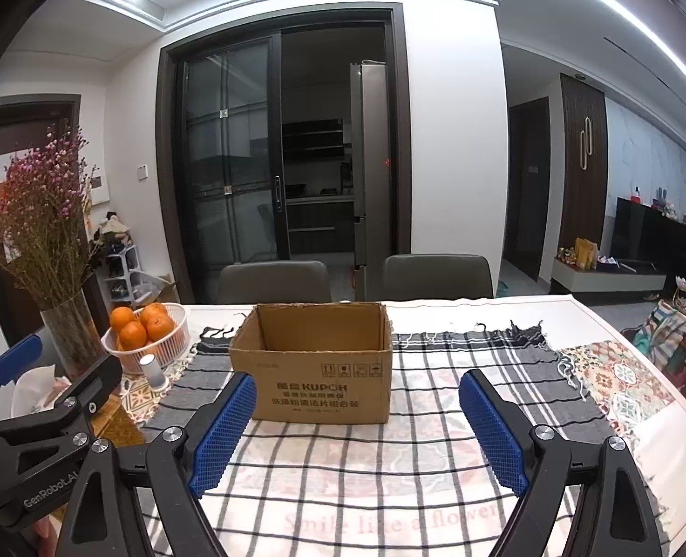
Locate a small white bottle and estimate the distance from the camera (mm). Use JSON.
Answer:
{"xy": [150, 370], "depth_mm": 471}

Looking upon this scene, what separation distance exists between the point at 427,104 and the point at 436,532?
1.705m

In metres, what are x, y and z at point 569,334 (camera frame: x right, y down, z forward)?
(0.608, 0.141, 0.584)

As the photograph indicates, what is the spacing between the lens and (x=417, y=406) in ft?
1.464

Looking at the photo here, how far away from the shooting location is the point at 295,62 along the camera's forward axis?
2.678m

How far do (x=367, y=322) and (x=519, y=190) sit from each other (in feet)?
11.584

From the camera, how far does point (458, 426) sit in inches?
15.41

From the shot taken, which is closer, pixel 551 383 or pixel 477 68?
pixel 551 383

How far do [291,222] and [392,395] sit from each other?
332.2 cm

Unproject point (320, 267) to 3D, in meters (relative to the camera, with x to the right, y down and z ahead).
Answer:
(-0.067, -0.034, 0.860)

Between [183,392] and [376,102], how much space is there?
1775 mm

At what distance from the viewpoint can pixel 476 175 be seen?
4.733 ft

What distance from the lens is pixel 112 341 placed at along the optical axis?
0.571m

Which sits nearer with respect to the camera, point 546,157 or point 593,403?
point 593,403

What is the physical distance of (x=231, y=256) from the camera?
5.991 feet

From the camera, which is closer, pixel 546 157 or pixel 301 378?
pixel 301 378

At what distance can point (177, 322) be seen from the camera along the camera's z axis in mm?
701

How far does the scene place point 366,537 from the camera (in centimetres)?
23.6
